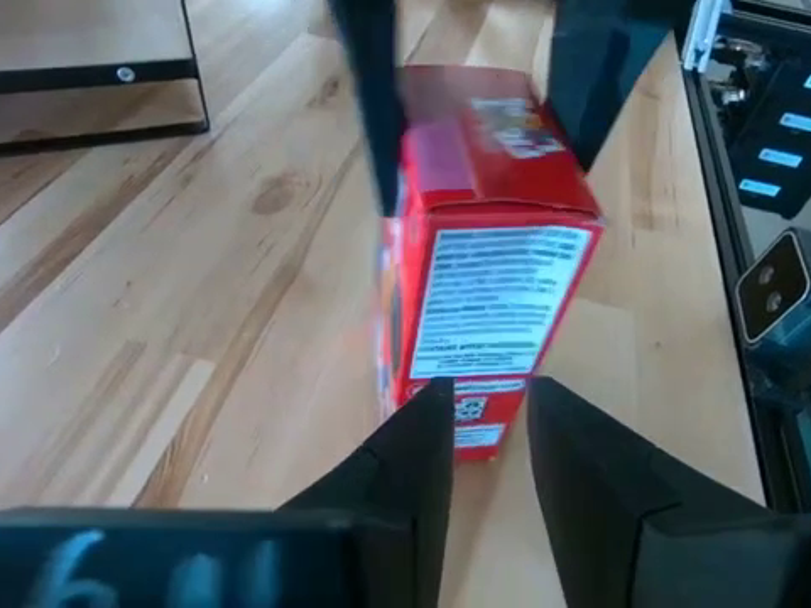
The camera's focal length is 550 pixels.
The box at (490, 233) sits twelve centimetres from the camera.
The in-plane displacement between the gripper axis and the box at (490, 233) amounts to zero centimetres to the left and three centimetres up.
